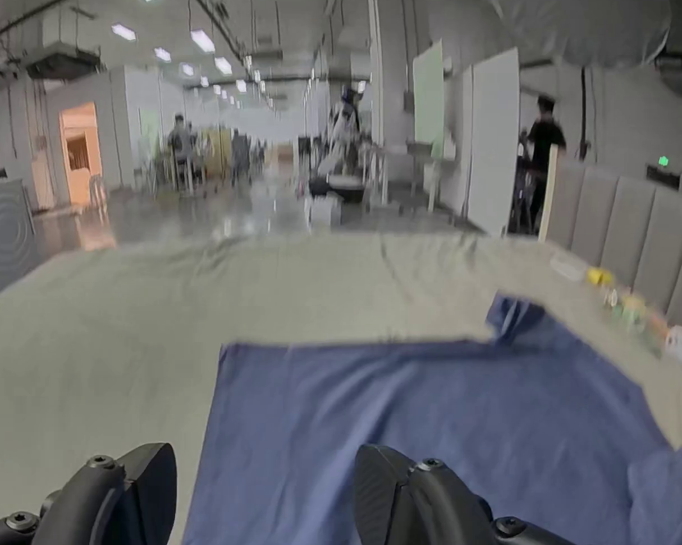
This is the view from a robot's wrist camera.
[request] In terms of distance from the camera, does the point at [252, 201] exceed the point at [120, 279]? True or false?
[reply] true
[request] Calculate the distance from the point at [120, 279] to the point at [367, 375]. Give it in feet. A rough figure will do.
[reply] 2
[request] Which one is less deep in the scene, the point at [142, 218] or the point at [367, 375]?
[reply] point at [367, 375]
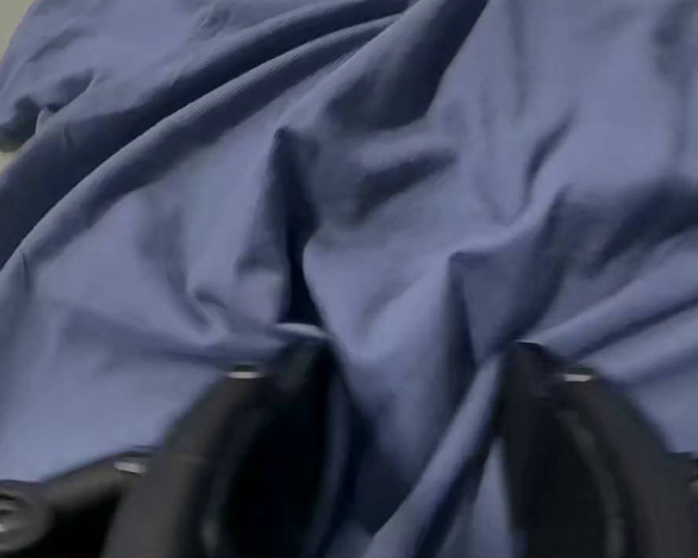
[request] In terms of distance from the camera, does the point at [644, 365] exceed the point at [197, 464]? True or false?
[reply] true
